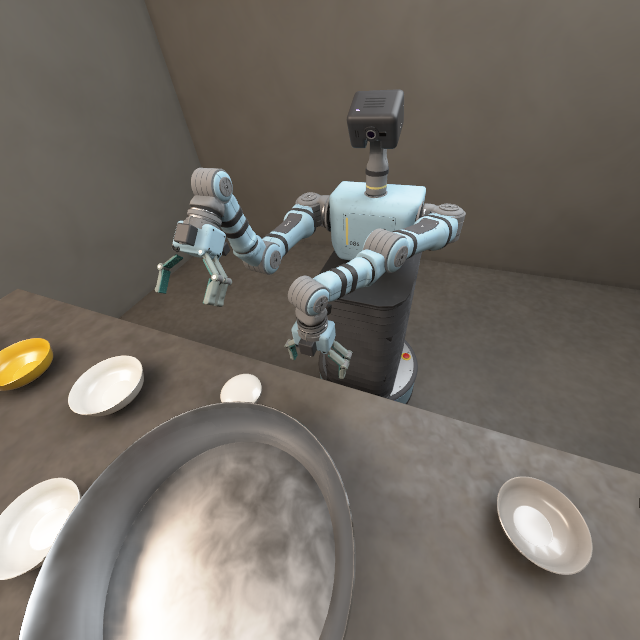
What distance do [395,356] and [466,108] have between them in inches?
63.31

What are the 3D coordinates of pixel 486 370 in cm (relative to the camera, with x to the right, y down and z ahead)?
(95.7, 29.0, 165.7)

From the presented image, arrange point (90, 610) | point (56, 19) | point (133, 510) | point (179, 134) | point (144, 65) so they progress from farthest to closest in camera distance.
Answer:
point (179, 134), point (144, 65), point (56, 19), point (133, 510), point (90, 610)

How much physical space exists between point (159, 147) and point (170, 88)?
0.455 metres

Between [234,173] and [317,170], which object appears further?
[234,173]

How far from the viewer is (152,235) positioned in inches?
92.59

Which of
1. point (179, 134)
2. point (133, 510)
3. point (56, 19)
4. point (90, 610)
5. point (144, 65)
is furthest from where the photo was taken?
point (179, 134)

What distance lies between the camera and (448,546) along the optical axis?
51.9cm

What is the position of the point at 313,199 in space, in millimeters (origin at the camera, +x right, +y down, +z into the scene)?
(-21, -383, 916)

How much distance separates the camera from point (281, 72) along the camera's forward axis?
1920mm

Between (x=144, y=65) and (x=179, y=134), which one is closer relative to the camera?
(x=144, y=65)

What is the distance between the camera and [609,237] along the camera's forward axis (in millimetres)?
1869

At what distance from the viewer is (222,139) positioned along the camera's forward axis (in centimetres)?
240.0

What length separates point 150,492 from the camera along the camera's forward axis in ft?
1.990

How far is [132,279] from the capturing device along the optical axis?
227.2cm

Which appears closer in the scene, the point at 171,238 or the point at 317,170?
the point at 317,170

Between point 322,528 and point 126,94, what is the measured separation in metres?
2.719

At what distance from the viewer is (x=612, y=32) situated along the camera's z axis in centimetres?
132.9

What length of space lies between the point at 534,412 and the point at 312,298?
1546 mm

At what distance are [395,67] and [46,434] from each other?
2.315 meters

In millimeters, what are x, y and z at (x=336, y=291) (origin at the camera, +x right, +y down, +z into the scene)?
(32, -55, 559)

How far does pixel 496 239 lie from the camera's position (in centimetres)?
213.6

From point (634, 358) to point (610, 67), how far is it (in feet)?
4.958
